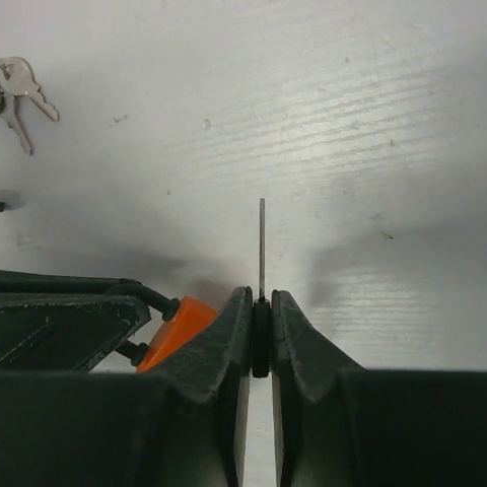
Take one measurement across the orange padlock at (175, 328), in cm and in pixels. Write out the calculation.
Real span ~ 3.9 cm
Edge pixels: (142, 359), (204, 304)
Span in pixels = sqrt((204 - 142)**2 + (359 - 304)**2) = 83 px
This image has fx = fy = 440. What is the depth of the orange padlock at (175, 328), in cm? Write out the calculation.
Distance from the camera = focal length * real span / span in pixels = 440 * 3.9 / 83 = 20.7 cm
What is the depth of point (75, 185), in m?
0.23
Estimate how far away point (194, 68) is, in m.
0.19
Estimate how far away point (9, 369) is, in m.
0.17
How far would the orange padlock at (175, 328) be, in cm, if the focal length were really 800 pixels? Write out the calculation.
Distance from the camera = focal length * real span / span in pixels = 800 * 3.9 / 83 = 37.6 cm
